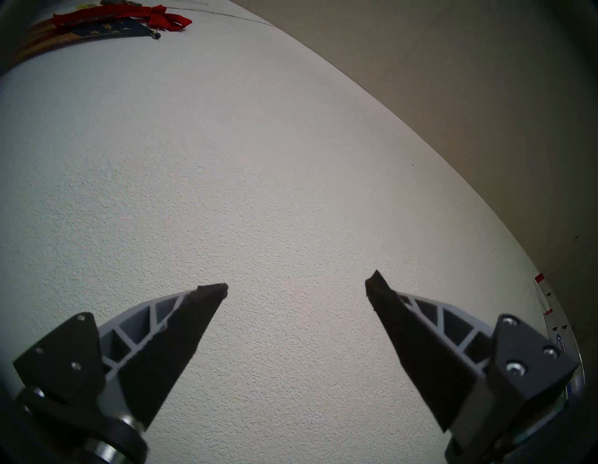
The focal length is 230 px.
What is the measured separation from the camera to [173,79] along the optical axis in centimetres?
48.4

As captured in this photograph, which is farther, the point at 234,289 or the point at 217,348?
the point at 234,289

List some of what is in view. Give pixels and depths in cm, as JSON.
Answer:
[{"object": "wall", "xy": [296, 282], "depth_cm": 33.3}]

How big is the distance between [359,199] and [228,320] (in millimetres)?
431

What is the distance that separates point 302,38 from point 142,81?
161.5 centimetres

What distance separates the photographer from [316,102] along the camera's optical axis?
0.840 metres

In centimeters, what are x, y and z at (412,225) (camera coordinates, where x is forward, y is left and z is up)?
(63.7, -33.7, 0.4)

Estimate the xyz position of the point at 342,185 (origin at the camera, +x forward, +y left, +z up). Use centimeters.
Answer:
(56.7, -11.7, 10.5)

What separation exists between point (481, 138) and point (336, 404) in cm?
184.0

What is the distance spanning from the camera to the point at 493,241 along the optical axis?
106.6 cm

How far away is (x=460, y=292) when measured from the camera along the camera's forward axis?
564mm

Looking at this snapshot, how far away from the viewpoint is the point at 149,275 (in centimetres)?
23.9

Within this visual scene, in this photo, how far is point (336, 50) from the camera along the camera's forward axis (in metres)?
1.498

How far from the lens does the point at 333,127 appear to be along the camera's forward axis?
0.774 metres

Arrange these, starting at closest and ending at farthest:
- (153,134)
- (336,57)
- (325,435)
(325,435)
(153,134)
(336,57)

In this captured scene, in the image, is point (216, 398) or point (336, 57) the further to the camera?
point (336, 57)

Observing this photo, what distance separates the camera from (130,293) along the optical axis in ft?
0.717

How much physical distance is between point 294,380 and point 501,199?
78.84 inches
